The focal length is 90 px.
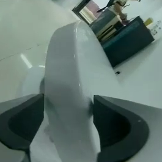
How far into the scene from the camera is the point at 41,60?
0.807 metres

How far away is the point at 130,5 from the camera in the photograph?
1.943 meters

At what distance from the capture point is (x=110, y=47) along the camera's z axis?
1268 mm

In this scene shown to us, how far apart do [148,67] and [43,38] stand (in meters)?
1.236

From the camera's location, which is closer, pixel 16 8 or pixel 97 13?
pixel 16 8

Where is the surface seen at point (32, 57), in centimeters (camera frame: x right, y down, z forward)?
(-43.7, -19.7, 74.5)

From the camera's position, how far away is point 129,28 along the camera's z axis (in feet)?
3.426

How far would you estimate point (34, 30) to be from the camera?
2.913ft

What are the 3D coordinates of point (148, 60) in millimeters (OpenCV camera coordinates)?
(780, -178, 943)

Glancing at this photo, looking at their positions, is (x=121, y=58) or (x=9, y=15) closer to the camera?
(x=9, y=15)

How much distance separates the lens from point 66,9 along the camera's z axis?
7.319 ft

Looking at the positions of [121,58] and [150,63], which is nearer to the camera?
[150,63]

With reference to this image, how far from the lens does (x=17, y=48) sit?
64.4 cm

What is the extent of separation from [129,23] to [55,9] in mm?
1662

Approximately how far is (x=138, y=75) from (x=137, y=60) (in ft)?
0.896

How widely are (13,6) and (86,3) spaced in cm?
268.6

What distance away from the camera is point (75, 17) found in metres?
2.481
